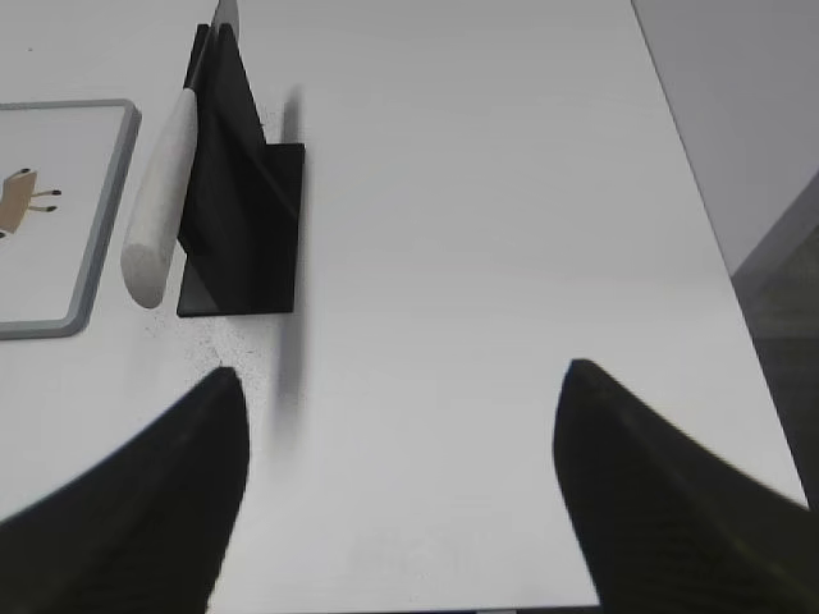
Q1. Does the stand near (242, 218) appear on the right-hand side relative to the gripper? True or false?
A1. False.

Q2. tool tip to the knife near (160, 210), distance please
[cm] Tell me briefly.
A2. The knife near (160, 210) lies roughly 21.9 centimetres from the fingertips.

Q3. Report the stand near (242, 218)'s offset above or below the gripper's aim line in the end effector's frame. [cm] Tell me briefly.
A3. Shift 6.2 centimetres down.

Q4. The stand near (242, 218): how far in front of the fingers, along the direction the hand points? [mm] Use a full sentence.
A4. In the gripper's forward direction, the gap from the tips to the stand near (242, 218) measures 307 millimetres.

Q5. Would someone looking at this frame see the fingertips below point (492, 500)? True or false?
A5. False.

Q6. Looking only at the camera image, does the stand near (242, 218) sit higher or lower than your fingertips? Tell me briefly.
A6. The stand near (242, 218) is higher in the camera image.

